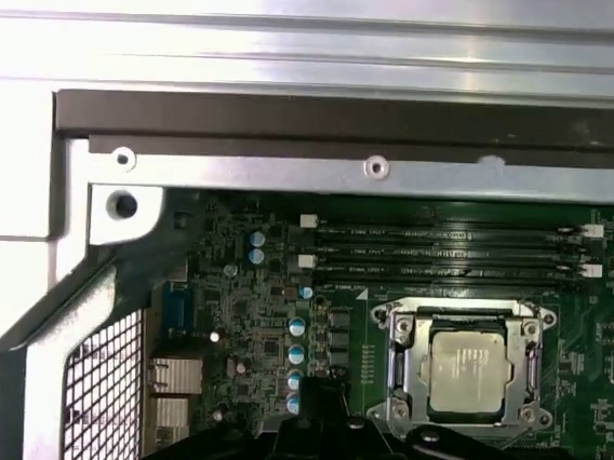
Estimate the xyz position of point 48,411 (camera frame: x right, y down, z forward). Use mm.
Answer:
(-60, 42, 97)

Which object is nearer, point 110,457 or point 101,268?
point 101,268

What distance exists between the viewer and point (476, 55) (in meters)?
0.255

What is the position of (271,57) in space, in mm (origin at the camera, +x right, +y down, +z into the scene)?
(-21, -101, 249)

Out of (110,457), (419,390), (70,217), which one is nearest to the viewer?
(70,217)

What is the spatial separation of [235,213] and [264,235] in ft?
0.066

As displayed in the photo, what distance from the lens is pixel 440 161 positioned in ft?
0.281

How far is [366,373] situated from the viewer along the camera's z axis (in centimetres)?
23.7

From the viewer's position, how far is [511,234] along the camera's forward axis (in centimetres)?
23.8

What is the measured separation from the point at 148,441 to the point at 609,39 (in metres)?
0.340

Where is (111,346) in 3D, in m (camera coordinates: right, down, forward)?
(-0.076, 0.045, 0.163)

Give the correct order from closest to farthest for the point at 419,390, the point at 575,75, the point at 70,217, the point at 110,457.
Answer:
the point at 70,217 → the point at 110,457 → the point at 419,390 → the point at 575,75

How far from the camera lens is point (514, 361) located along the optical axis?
0.233 metres

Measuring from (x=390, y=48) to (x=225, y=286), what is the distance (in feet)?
0.551

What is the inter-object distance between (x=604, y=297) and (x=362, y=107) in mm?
231

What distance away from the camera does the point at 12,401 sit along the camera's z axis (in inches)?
3.94

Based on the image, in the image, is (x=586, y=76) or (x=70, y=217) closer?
(x=70, y=217)

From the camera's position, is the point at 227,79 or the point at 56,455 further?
the point at 227,79

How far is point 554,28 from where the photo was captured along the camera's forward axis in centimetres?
25.6

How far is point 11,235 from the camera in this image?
82 mm

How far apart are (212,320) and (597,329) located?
0.215m

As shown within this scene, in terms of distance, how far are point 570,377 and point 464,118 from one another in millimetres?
222

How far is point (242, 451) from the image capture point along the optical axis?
0.102m
